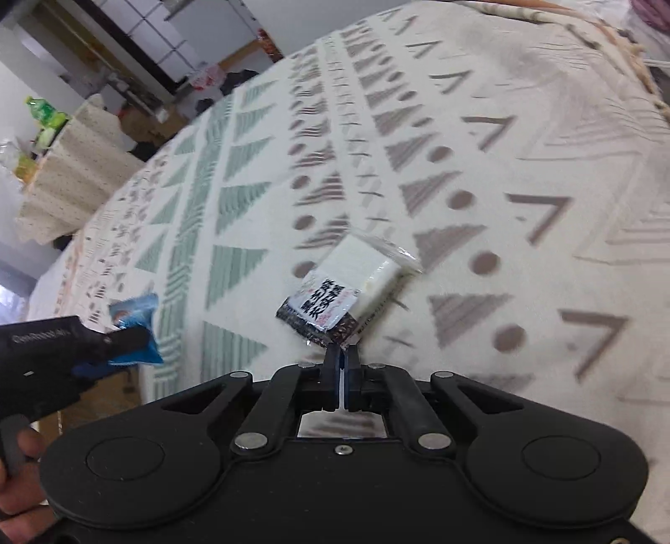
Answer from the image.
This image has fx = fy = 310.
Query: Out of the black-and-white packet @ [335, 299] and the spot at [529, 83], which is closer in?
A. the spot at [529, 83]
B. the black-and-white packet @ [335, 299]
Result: B
